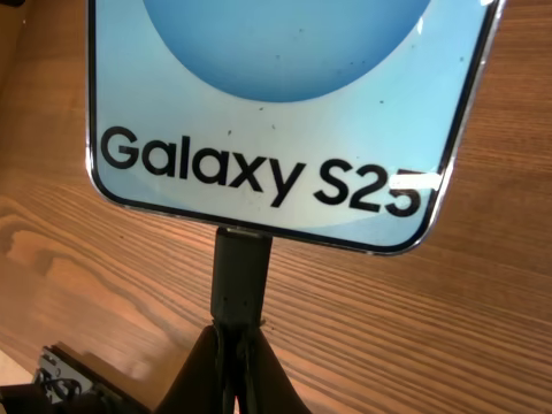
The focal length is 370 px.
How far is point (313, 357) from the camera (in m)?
0.367
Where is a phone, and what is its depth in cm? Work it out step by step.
Location: (278, 107)
Edge pixels: (89, 127), (462, 127)
Apparent span = 462 − 89 = 373 px
Real span ≈ 6.5 cm
Distance from the camera = focal length × real span / apparent span = 370 × 6.5 / 373 = 6.4 cm
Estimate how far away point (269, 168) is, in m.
0.067
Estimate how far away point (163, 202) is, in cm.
7.2
